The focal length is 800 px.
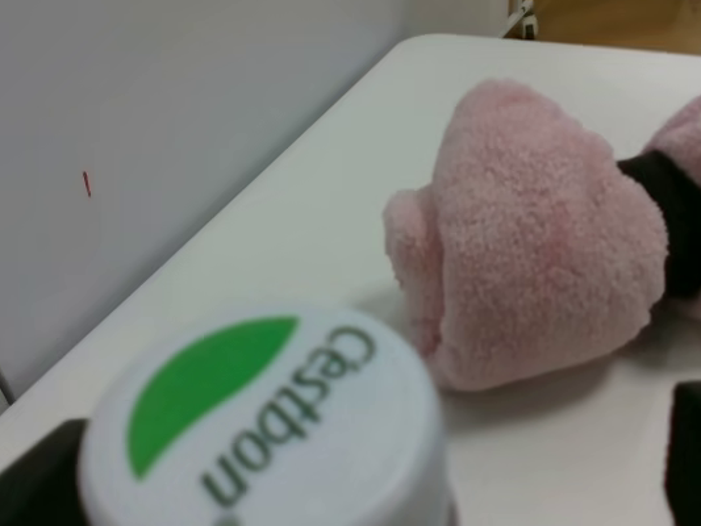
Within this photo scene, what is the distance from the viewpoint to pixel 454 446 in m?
0.307

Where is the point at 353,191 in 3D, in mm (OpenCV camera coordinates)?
(2, -42, 466)

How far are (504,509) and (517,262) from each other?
8.7cm

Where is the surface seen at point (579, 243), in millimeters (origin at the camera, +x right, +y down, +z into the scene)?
(77, -6, 272)

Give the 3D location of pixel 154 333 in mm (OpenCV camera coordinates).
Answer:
(-91, 33, 370)

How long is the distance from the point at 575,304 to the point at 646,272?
0.095 ft

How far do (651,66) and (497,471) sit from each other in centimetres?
37.8

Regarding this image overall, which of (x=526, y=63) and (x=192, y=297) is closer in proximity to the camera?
(x=192, y=297)

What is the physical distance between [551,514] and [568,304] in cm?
7.3

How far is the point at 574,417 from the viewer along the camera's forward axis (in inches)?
12.42

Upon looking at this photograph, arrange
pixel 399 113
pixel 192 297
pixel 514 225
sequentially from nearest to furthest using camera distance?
pixel 514 225 < pixel 192 297 < pixel 399 113

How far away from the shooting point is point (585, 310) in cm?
27.6

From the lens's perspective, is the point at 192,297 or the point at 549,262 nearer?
the point at 549,262

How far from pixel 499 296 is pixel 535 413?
0.070m

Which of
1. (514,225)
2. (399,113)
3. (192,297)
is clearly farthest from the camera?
(399,113)

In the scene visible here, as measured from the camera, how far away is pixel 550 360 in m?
0.290

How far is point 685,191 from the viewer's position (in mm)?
302

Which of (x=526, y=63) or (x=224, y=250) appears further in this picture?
(x=526, y=63)

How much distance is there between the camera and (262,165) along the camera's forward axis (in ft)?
1.688

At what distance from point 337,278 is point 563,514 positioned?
16.1cm

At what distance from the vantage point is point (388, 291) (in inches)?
15.20

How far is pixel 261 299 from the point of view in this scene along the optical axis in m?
0.386

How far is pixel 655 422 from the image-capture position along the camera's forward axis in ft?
1.017
